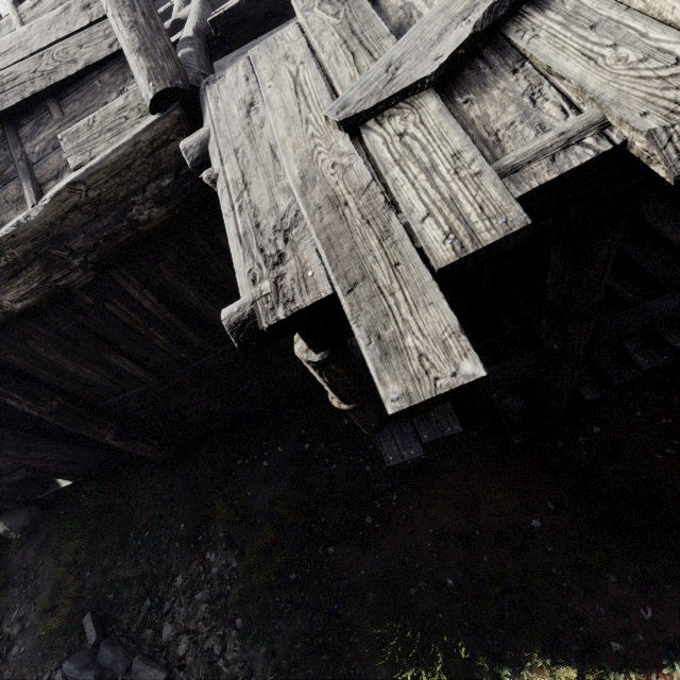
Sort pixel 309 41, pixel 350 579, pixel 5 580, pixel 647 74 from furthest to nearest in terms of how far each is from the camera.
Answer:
pixel 5 580, pixel 350 579, pixel 309 41, pixel 647 74

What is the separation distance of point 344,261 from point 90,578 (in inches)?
357

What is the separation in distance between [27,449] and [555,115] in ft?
31.3

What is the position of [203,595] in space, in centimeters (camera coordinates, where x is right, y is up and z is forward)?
(-241, -451, 600)

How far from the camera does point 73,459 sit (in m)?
7.43

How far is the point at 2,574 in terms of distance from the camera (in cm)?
784

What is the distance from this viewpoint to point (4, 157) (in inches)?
148

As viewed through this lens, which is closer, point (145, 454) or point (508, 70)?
point (508, 70)

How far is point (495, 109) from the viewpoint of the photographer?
1.90 meters

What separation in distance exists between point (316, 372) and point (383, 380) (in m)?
1.45

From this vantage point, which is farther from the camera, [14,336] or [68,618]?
[68,618]

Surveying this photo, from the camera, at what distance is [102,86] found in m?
3.51

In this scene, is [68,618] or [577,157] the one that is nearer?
[577,157]

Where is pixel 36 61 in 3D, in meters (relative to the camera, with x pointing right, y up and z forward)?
(-3.17, 2.91, 3.55)

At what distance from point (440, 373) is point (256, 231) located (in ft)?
4.94

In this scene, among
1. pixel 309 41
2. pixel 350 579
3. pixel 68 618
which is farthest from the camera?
pixel 68 618

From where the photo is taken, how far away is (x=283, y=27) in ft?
10.2

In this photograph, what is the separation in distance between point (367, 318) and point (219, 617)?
6.59 metres

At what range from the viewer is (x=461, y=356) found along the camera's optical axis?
1.54 m

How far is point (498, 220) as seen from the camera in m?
1.66

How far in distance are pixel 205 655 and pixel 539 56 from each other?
8260 mm

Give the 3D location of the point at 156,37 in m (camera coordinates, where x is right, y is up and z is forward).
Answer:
(-1.66, 2.74, 3.09)

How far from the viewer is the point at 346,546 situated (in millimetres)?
5688
